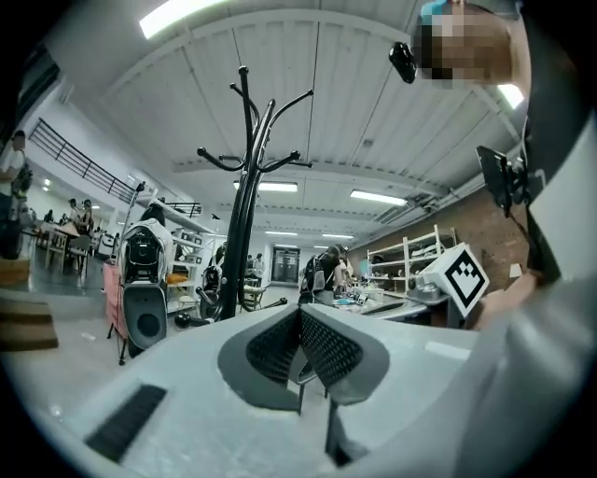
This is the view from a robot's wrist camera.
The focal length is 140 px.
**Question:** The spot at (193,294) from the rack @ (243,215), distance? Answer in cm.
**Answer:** 408.8

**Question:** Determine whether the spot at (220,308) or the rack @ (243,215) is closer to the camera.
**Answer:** spot at (220,308)

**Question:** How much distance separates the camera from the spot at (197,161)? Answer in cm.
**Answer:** 215.7

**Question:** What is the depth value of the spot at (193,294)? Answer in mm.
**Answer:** 3026

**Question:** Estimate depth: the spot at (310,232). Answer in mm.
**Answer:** 4623

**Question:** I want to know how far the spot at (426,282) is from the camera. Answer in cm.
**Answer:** 14.8

